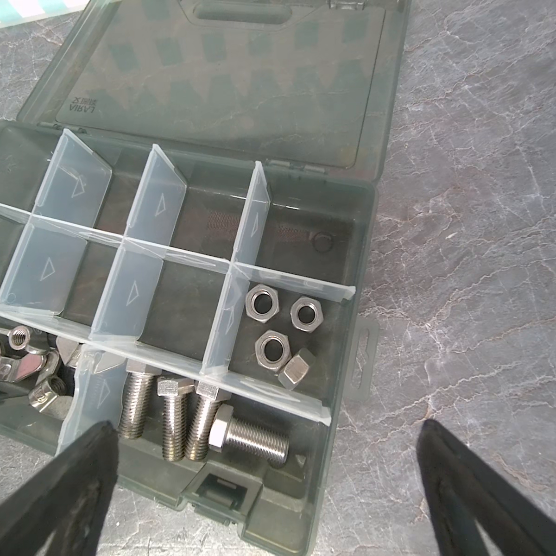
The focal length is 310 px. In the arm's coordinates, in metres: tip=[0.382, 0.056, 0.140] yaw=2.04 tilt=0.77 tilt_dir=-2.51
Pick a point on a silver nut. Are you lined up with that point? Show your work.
Silver nut: pixel (261, 298)
Spot straight below the gripper: (284, 410)
Error right in the image ≈ -0.021 m
Error up in the image ≈ 0.065 m
Image right, in the arm's axes = (cos(yaw), sin(yaw)) = (cos(2.04), sin(2.04)) = (-0.452, 0.892)
Image up, in the arm's axes = (-sin(yaw), cos(yaw)) = (-0.892, -0.452)
Move = error right × image right + error up × image up = -0.021 × (-0.452, 0.892) + 0.065 × (-0.892, -0.452) = (-0.048, -0.048) m
Target = tip + move = (0.382, 0.056) + (-0.048, -0.048) = (0.334, 0.008) m
Distance to move = √((-0.048)² + (-0.048)²) = 0.068 m
Lined up (within 0.02 m)? 0.068 ≥ 0.02, so no
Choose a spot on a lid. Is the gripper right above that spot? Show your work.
Lid: pixel (254, 79)
Spot straight below the gripper: (284, 410)
Error right in the image ≈ -0.026 m
Error up in the image ≈ 0.249 m
Image right, in the arm's axes = (cos(yaw), sin(yaw)) = (cos(2.04), sin(2.04)) = (-0.452, 0.892)
Image up, in the arm's axes = (-sin(yaw), cos(yaw)) = (-0.892, -0.452)
Move = error right × image right + error up × image up = -0.026 × (-0.452, 0.892) + 0.249 × (-0.892, -0.452) = (-0.210, -0.136) m
Target = tip + move = (0.382, 0.056) + (-0.210, -0.136) = (0.172, -0.080) m
Distance to move = √((-0.210)² + (-0.136)²) = 0.250 m
Lined up (within 0.02 m)? 0.250 ≥ 0.02, so no
